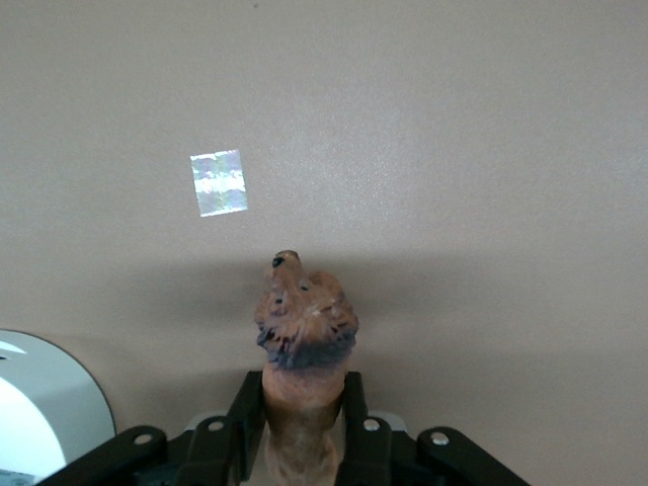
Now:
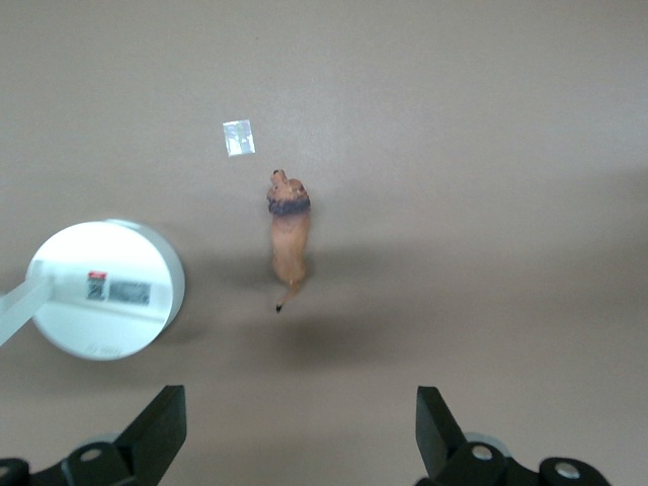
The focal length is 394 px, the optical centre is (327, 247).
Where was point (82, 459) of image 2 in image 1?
on the gripper
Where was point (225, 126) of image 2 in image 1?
[195, 161]
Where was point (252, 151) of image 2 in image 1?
[243, 207]
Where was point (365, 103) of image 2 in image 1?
[450, 120]
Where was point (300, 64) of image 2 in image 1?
[333, 50]
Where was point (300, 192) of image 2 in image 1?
[338, 313]
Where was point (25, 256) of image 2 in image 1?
out of view
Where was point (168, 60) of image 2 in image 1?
[96, 45]
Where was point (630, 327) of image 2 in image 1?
out of view
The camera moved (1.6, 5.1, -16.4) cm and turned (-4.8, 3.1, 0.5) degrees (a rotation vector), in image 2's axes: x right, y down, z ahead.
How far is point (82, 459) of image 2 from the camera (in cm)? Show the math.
Match in image 1: it moves with the camera, so can't triangulate
Estimated depth ≈ 10.1 cm
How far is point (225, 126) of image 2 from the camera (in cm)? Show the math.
Match in image 1: (195, 161)
Lens distortion: small
With the camera's turn undone = (195, 161) rotated by (4.8, -3.1, -0.5) degrees = (167, 125)
Parallax in x = 167 - 225 = -58 px
Pixels from centre = 167 - 327 = -160 px
Depth = (focal length × move right - pixels from centre × move ahead) / parallax = (394 × 1.6 - (-160) × (-16.4)) / (-58) = (630.4 - 2624) / (-58) = -1993.6 / (-58) = 34.4 cm
